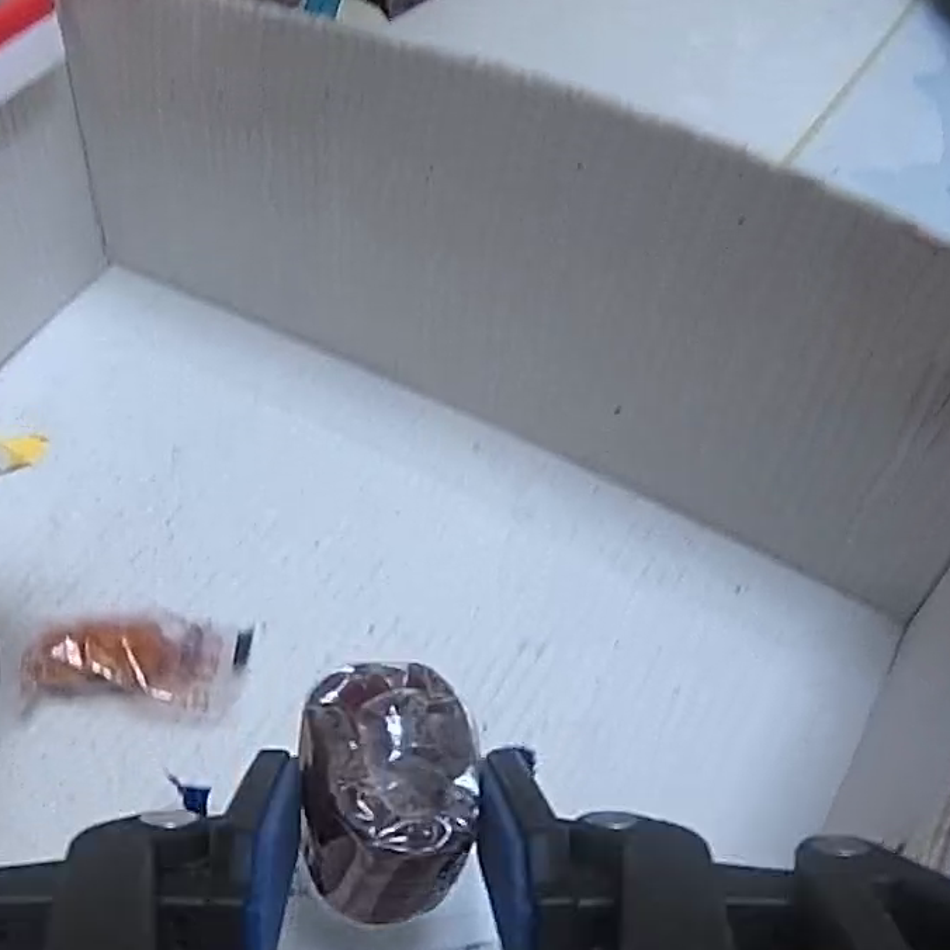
- Reading the objects left to right like words in a sentence, does the small orange wrapped candy at pixel (125,656) come before or after the dark foil-wrapped snack?
= before
- To tow the small orange wrapped candy at pixel (125,656) farther from the dark foil-wrapped snack, which way should the robot drag it, left or right?
= left
- If both were the same real size, which would look smaller in the photo: the small orange wrapped candy at pixel (125,656) or the dark foil-wrapped snack?
= the small orange wrapped candy
